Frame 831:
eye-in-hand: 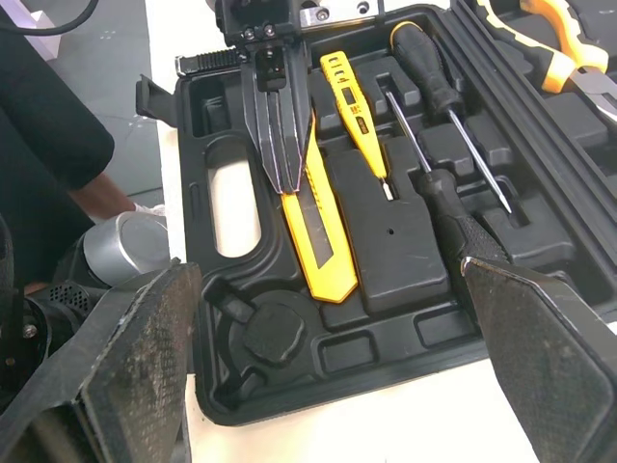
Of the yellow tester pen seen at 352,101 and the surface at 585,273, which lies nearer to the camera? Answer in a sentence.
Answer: I'd say the surface at 585,273.
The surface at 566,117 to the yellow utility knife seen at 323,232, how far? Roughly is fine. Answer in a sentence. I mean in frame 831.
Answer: It comes to 5 in.
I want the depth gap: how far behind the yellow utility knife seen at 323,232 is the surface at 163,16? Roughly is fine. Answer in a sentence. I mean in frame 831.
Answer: The surface at 163,16 is 6 in farther back.
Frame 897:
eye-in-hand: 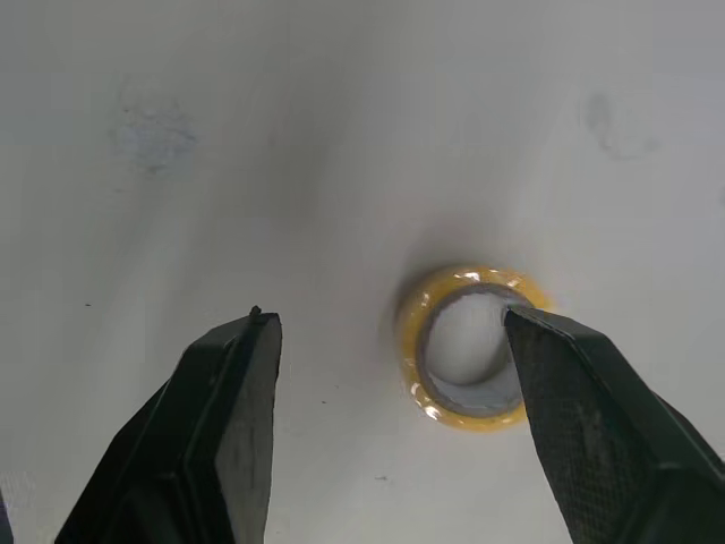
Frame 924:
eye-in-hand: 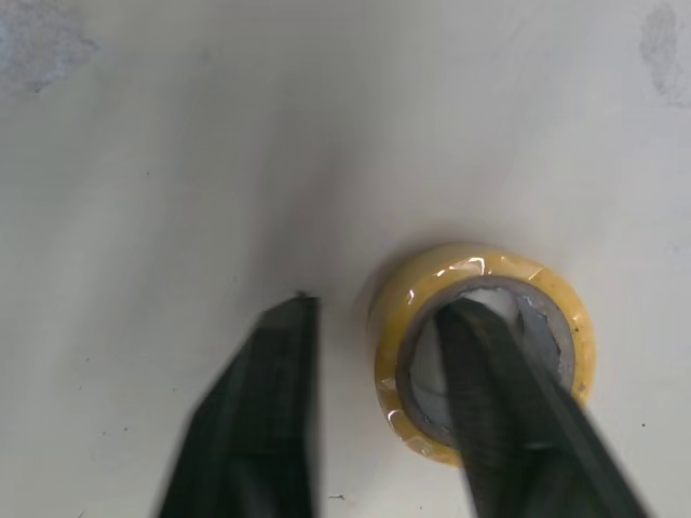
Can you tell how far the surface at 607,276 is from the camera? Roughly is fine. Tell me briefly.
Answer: 4 in, roughly.
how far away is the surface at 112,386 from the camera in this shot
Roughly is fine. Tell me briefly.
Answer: Around 4 in.
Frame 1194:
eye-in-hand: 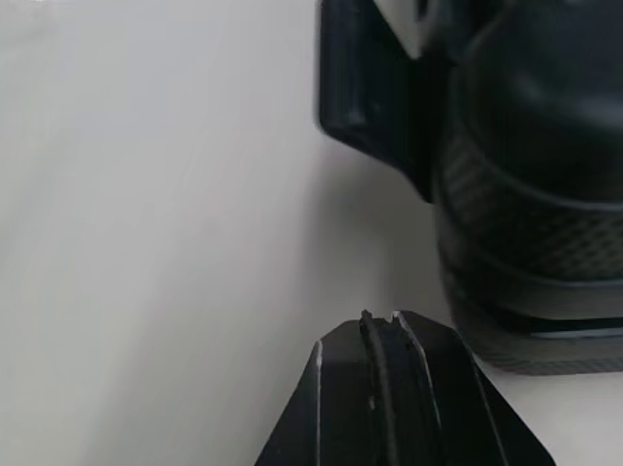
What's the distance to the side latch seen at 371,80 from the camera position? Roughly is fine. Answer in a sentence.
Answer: The camera is 3 in from the side latch seen at 371,80.
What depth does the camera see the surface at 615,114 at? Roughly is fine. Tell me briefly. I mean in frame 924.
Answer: Somewhere near 4 in.
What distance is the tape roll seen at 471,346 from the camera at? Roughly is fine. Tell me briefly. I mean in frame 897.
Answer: Roughly 5 in from the viewpoint.
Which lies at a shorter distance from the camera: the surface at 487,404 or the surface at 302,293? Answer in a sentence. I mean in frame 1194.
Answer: The surface at 487,404 is nearer.
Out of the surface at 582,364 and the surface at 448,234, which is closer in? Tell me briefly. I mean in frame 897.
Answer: The surface at 582,364, it seems.
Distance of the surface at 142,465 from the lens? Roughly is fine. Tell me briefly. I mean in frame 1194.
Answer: Approximately 4 in.
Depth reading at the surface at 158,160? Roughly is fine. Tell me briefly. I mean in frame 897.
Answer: Looks like 5 in.
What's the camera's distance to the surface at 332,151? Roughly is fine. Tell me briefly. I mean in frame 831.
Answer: About 9 in from the camera.
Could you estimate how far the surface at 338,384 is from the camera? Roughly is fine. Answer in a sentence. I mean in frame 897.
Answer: That's 5 in.
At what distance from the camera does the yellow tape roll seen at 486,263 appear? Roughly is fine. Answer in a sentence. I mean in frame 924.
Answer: Its depth is about 3 in.
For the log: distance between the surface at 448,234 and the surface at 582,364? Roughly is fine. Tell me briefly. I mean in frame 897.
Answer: 2 in or so.
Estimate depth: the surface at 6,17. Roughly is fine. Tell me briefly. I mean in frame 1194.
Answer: Estimated at 7 in.
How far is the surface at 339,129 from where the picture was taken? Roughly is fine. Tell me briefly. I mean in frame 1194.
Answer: Depth: 3 in.
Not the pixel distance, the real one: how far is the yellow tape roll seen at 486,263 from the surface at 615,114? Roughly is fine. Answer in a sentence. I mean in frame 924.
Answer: The distance is about 2 in.
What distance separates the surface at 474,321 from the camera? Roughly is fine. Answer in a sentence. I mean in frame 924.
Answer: It's roughly 3 in from the lens.
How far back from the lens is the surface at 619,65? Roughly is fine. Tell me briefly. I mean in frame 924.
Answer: Somewhere near 4 in.
